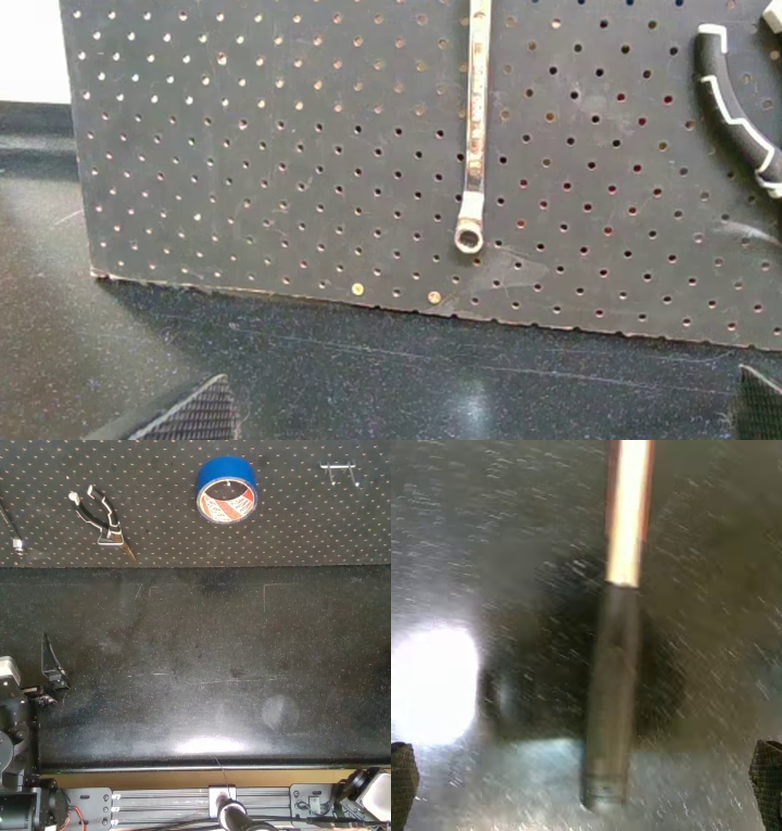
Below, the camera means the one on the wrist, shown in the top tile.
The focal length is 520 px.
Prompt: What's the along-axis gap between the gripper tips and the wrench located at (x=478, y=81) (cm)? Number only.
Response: 22.4

